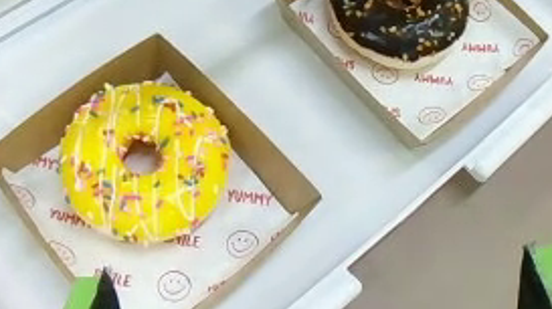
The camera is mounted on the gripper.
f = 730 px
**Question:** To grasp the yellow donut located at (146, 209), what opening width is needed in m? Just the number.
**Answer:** 0.092

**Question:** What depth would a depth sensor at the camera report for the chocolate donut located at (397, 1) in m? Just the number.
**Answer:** 0.477

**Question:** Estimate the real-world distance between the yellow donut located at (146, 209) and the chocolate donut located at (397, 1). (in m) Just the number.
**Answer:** 0.212

